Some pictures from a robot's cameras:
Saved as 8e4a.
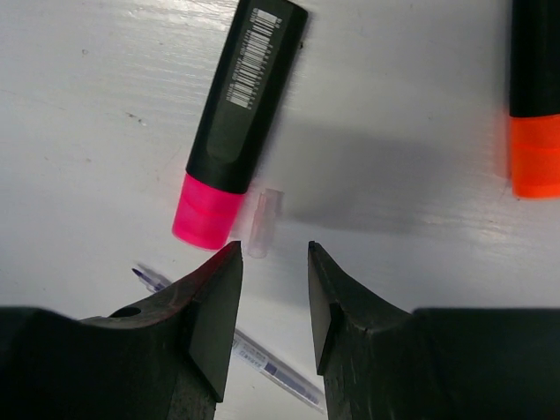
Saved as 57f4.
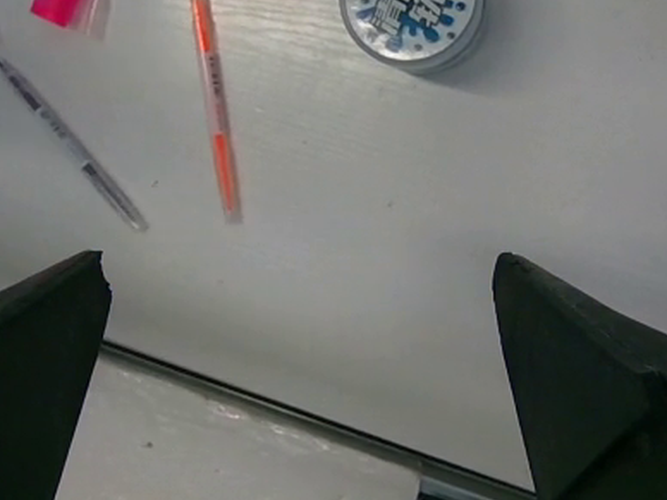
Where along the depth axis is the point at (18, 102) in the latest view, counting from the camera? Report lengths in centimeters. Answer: Roughly 42.4 cm.
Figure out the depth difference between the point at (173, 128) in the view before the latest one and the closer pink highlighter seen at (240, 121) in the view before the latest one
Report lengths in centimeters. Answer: That's about 2.0 cm.
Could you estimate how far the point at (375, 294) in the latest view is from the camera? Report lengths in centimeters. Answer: 39.2 cm, roughly.
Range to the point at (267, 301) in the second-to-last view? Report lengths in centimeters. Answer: It's 18.7 cm away.
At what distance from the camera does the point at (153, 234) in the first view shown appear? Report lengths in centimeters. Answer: Maybe 17.7 cm.
